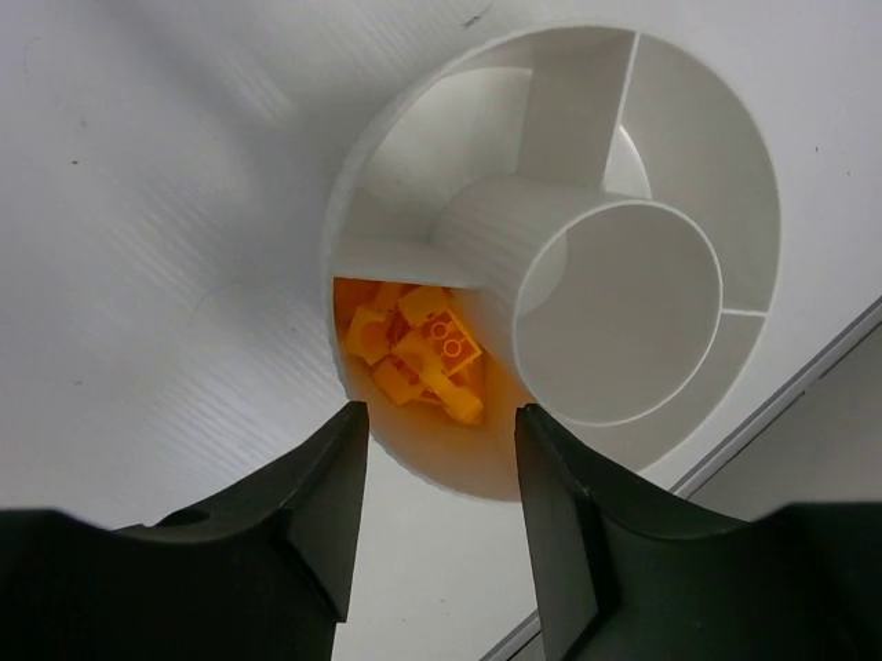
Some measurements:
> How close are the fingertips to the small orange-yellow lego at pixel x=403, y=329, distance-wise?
5.2 centimetres
